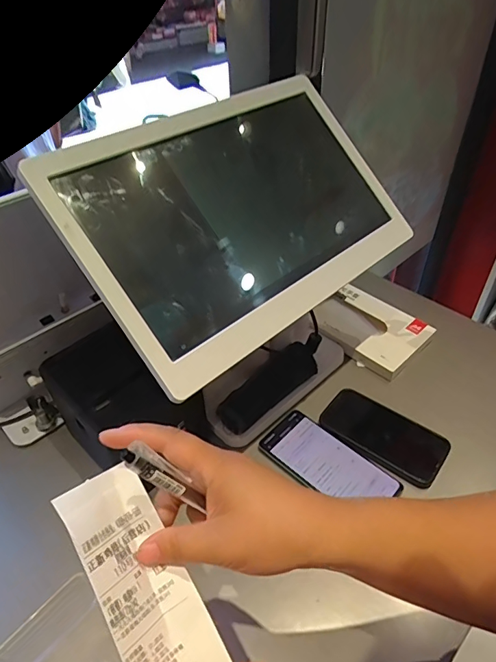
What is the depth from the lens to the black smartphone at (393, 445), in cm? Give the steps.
Opposite edges: (327, 406), (441, 468)
True size across the view ≈ 16.4 cm
Size in pixels = sqrt((441 - 327)^2 + (468 - 406)^2) = 130 px
Focal length ≈ 440 px
Distance = focal length * true size / size in pixels = 440 * 16.4 / 130 = 55.5 cm
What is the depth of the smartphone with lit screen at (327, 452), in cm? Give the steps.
Opposite edges: (283, 418), (394, 496)
True size across the view ≈ 16.2 cm
Size in pixels = sqrt((394 - 283)^2 + (496 - 418)^2) = 136 px
Distance = focal length * true size / size in pixels = 440 * 16.2 / 136 = 52.4 cm
